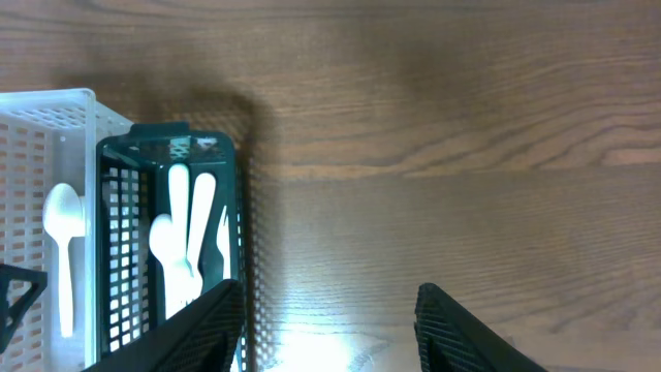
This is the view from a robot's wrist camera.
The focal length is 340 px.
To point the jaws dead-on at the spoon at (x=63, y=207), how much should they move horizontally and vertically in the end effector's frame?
297 millimetres left, 106 millimetres down

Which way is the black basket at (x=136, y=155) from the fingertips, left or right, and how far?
190 millimetres left

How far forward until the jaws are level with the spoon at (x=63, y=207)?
about 253 millimetres

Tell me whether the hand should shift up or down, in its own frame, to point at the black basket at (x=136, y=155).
down

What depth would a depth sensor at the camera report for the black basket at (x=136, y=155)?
about 330 millimetres

